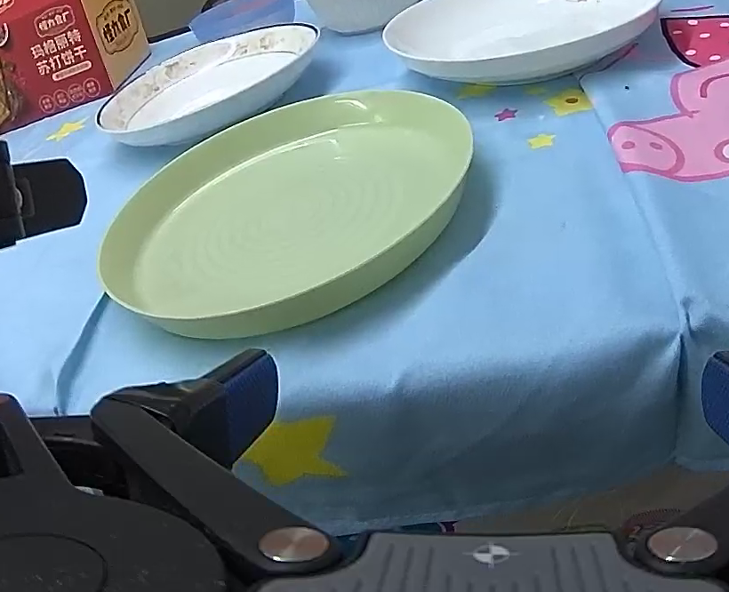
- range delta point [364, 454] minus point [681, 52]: -10.9 cm.
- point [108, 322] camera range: 27.5 cm.
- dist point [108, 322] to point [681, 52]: 32.5 cm.
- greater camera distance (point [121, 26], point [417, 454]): Point [121, 26].
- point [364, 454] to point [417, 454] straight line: 1.7 cm.
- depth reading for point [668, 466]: 19.6 cm.
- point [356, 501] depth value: 21.8 cm.
